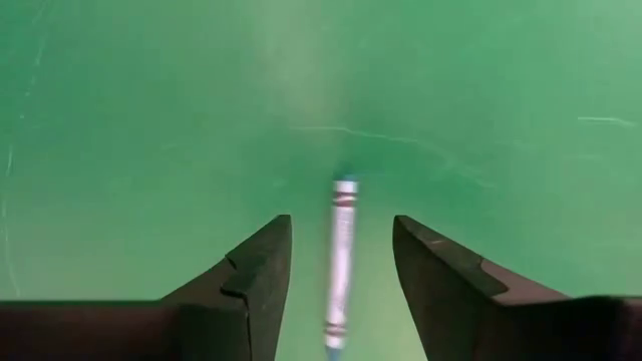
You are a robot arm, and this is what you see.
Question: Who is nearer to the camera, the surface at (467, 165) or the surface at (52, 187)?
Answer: surface at (467, 165)

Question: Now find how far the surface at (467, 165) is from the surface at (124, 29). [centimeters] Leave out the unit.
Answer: 16.4

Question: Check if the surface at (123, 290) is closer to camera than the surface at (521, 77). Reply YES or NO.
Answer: NO

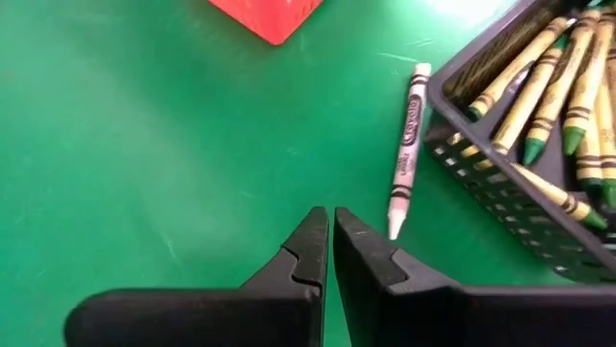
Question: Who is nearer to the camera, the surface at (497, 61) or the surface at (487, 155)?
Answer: surface at (487, 155)

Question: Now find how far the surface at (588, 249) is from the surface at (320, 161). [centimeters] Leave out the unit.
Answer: 10.7

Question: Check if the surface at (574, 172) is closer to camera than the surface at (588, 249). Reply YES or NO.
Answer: NO

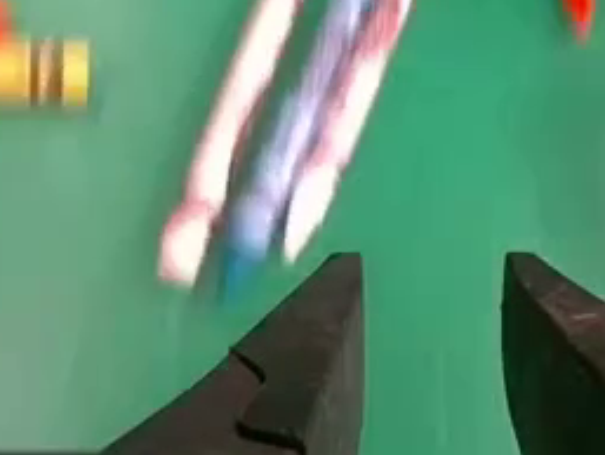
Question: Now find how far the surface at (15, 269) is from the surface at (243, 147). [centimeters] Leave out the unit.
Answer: 5.2

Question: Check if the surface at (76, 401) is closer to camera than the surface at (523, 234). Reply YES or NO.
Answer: YES

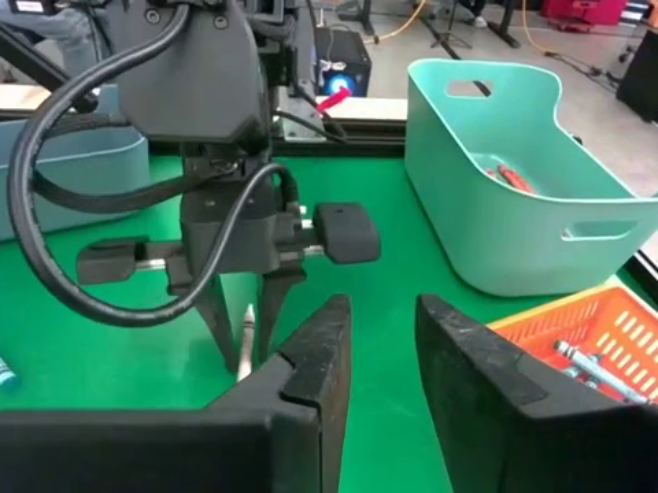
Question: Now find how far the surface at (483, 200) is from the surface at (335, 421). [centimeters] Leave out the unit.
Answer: 28.5

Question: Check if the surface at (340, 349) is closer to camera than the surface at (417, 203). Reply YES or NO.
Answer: YES

